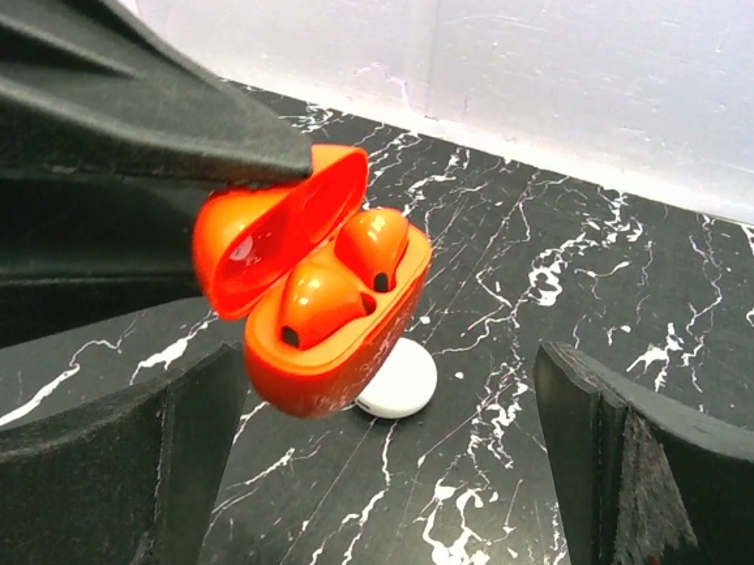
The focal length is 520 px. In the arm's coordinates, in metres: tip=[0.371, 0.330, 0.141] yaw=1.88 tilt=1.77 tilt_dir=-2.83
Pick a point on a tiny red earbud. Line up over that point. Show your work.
Tiny red earbud: at (372, 242)
Where the gripper would land: (379, 544)
Gap right in the picture ≈ -0.005 m
Gap up in the picture ≈ -0.020 m, ignoring height (the point only appears above the landing spot because of the viewpoint)
Picture right, in the arm's axes = (cos(yaw), sin(yaw)) = (cos(1.88), sin(1.88)) = (-0.304, 0.953)
Picture up, in the arm's axes = (-sin(yaw), cos(yaw)) = (-0.953, -0.304)
Move = gap right × picture right + gap up × picture up = -0.005 × (-0.304, 0.953) + (-0.020) × (-0.953, -0.304) = (0.021, 0.001) m
Goal = tip + move = (0.371, 0.330) + (0.021, 0.001) = (0.392, 0.331) m
Length of the move = √(0.021² + 0.001²) = 0.021 m
Lined up already (within 0.02 m)? 0.021 ≥ 0.02, so no
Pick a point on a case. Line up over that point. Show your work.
Case: at (265, 243)
Where the gripper would land: (379, 544)
Gap right in the picture ≈ -0.025 m
Gap up in the picture ≈ -0.028 m, ignoring height (the point only appears above the landing spot because of the viewpoint)
Picture right, in the arm's axes = (cos(yaw), sin(yaw)) = (cos(1.88), sin(1.88)) = (-0.304, 0.953)
Picture up, in the arm's axes = (-sin(yaw), cos(yaw)) = (-0.953, -0.304)
Move = gap right × picture right + gap up × picture up = -0.025 × (-0.304, 0.953) + (-0.028) × (-0.953, -0.304) = (0.034, -0.015) m
Goal = tip + move = (0.371, 0.330) + (0.034, -0.015) = (0.405, 0.315) m
Length of the move = √(0.034² + (-0.015)²) = 0.037 m
Lined up already (within 0.02 m)? 0.037 ≥ 0.02, so no
